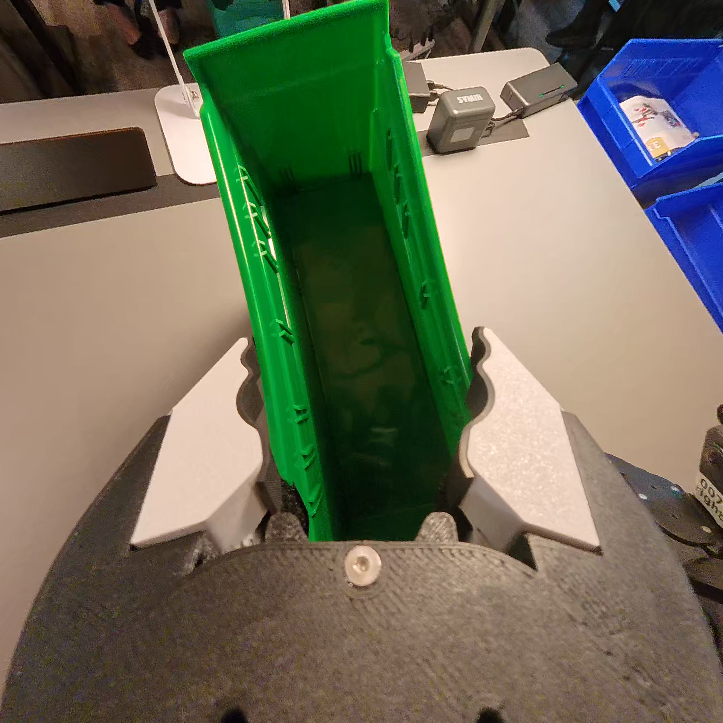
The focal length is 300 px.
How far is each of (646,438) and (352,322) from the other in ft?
1.403

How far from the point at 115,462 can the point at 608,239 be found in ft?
2.324

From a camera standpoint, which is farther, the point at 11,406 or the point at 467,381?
the point at 11,406

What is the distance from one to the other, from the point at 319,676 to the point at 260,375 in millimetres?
109

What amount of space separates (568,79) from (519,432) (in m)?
0.734

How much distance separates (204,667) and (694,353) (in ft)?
2.088

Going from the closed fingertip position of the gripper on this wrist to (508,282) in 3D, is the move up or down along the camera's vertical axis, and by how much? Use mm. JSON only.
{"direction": "up", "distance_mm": 93}

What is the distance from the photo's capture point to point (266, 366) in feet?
0.442

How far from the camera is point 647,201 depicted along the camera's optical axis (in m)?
0.619

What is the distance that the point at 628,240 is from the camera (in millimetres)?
471

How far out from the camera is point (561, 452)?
74mm

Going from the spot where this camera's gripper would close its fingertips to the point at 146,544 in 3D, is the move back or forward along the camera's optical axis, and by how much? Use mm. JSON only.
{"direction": "back", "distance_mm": 95}

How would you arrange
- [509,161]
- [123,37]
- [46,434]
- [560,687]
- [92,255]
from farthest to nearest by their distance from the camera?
[123,37] → [509,161] → [92,255] → [46,434] → [560,687]

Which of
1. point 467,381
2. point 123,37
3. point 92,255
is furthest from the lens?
point 123,37

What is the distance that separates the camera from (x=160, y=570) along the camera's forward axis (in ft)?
0.175

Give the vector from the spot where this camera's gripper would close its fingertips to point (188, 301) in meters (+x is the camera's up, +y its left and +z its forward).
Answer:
(0.054, 0.203, 0.202)

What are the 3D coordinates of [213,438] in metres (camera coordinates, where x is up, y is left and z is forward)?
(-0.020, 0.038, 0.078)

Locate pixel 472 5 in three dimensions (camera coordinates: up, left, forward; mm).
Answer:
(2177, -676, 1857)

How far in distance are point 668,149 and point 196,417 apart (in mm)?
892

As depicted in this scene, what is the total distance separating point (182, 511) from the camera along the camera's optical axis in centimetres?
6.2

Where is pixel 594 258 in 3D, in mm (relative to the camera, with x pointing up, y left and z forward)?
(153, -348, 453)

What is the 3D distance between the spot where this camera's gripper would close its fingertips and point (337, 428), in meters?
0.093

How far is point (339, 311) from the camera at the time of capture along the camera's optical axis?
22.8 cm

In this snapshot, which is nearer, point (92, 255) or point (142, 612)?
point (142, 612)

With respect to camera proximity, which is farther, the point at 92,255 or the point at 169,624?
the point at 92,255

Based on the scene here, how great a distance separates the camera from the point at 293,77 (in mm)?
170

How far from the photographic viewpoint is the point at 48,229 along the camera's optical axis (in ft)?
1.152
